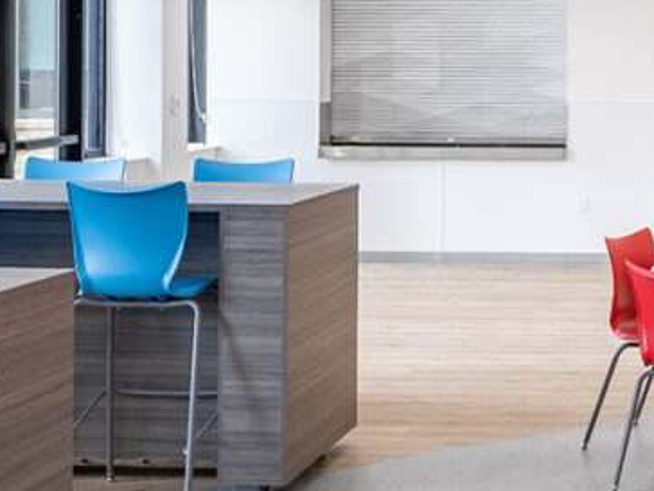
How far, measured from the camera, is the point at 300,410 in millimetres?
5341

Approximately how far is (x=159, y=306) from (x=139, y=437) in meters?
0.54

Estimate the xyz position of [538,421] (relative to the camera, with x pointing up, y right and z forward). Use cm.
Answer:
(-74, 88, 612)

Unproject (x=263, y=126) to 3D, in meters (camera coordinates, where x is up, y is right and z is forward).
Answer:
(0.92, -0.47, 11.54)

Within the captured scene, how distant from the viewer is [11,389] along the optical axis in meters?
3.37

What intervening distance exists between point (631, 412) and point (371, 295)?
14.0 ft

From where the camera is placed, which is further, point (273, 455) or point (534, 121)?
point (534, 121)

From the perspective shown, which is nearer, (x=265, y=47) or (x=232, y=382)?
(x=232, y=382)

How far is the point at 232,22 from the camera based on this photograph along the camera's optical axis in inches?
455

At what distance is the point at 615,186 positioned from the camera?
10710 millimetres

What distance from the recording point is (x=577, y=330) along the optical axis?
8136mm

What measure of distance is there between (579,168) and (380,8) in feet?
6.51

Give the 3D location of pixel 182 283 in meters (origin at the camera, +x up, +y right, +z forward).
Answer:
(-0.12, -0.47, 5.20)

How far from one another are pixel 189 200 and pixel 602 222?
597 cm

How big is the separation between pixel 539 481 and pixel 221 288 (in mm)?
1313

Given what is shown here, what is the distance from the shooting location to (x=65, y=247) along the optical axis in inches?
232

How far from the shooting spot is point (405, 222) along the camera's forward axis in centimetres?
1113

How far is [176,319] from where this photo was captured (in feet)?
18.4

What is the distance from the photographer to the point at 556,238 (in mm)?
10876

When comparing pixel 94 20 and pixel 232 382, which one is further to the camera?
pixel 94 20

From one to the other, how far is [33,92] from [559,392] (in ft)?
17.2
